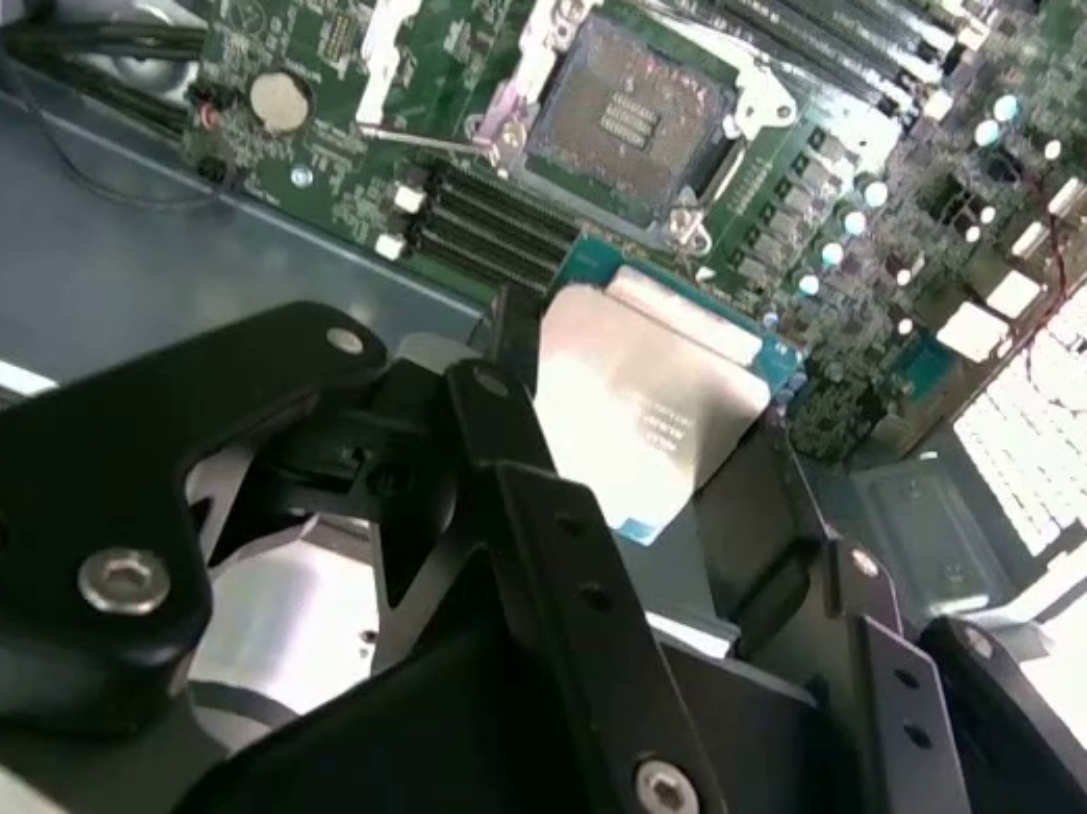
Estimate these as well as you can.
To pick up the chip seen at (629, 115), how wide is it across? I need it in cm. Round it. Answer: ~6 centimeters
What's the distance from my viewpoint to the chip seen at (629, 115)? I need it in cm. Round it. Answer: ~29 centimeters
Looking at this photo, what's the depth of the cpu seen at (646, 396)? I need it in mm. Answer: ~148 millimeters
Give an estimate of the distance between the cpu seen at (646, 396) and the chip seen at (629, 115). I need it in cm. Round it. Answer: ~18 centimeters
